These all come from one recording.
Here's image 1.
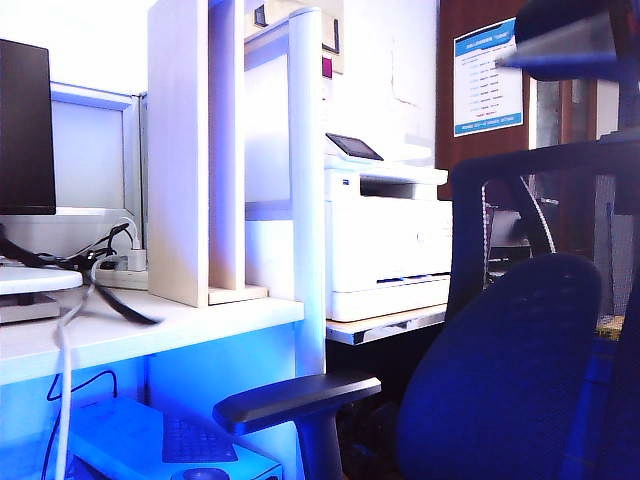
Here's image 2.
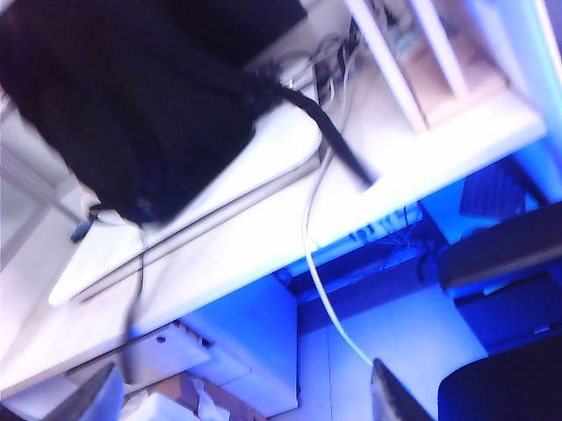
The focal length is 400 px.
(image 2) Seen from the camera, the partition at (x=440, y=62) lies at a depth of 53 centimetres.
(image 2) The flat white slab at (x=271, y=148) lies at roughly 74 centimetres from the camera.
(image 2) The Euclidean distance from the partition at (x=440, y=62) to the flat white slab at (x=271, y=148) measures 32 centimetres.
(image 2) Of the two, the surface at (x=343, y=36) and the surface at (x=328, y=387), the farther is the surface at (x=328, y=387).
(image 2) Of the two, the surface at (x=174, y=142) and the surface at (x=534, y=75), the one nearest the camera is the surface at (x=534, y=75).
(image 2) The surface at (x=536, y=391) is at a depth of 52 centimetres.
